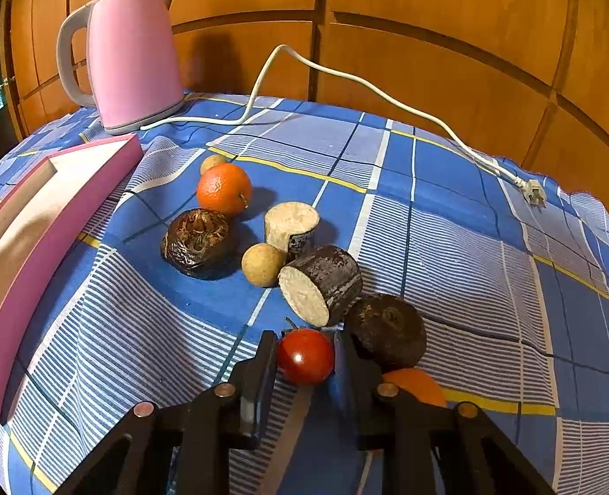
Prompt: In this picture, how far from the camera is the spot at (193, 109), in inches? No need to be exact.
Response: about 14 inches

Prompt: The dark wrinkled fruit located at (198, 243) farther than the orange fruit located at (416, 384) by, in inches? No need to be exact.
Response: about 2 inches

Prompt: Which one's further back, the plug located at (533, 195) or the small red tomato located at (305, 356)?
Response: the plug

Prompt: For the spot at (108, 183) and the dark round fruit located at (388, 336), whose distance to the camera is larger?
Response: the spot at (108, 183)

